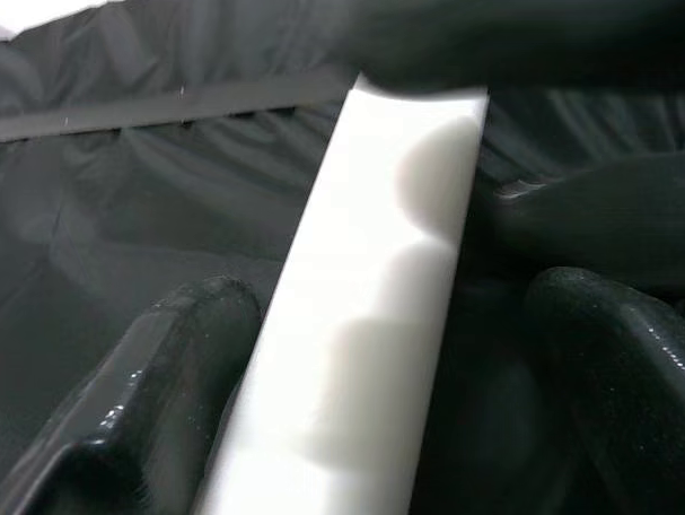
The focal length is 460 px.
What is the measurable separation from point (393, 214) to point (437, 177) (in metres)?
0.01

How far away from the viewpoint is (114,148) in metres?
0.22

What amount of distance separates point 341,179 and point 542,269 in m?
0.05

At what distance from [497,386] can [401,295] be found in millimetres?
31

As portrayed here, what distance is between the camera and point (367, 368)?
0.286 ft

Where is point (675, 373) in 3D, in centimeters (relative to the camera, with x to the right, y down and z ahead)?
(4.3, 1.5, 5.9)

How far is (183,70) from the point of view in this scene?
227 mm

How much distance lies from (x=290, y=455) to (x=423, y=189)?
0.208 ft

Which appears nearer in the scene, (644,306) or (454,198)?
(644,306)

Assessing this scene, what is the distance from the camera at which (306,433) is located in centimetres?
8.2

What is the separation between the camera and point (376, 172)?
0.11 metres

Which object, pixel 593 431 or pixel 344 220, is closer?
pixel 593 431

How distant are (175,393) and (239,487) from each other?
0.02 meters

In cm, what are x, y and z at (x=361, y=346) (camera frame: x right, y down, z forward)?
(0.4, 1.7, 9.0)

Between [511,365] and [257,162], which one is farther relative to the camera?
[257,162]

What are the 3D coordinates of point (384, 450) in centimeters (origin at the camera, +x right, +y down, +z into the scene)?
(0.7, 3.4, 8.2)

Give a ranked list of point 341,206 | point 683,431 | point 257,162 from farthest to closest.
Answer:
point 257,162 → point 341,206 → point 683,431

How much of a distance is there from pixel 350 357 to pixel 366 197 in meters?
0.04

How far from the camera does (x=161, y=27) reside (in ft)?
0.85

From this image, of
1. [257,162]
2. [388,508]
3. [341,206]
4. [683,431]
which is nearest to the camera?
[683,431]

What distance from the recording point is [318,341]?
0.298 ft

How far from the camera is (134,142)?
213 millimetres

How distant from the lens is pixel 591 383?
0.250ft
